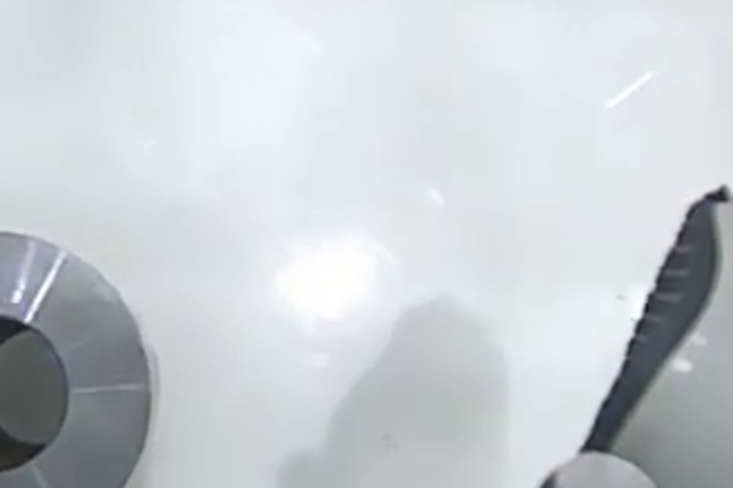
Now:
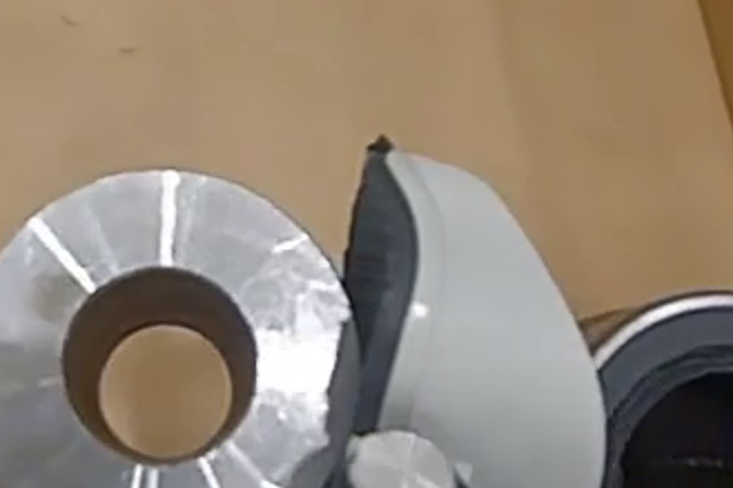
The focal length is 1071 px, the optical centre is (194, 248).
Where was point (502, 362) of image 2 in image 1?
moved
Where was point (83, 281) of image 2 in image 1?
moved
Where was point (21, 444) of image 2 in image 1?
moved
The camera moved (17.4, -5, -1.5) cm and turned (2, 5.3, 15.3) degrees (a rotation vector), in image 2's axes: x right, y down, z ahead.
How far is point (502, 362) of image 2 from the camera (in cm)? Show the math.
In image 1: it moved, so can't triangulate
Estimated depth: about 10.0 cm
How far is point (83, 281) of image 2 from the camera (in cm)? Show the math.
In image 1: it moved, so can't triangulate
Estimated depth: about 11.0 cm
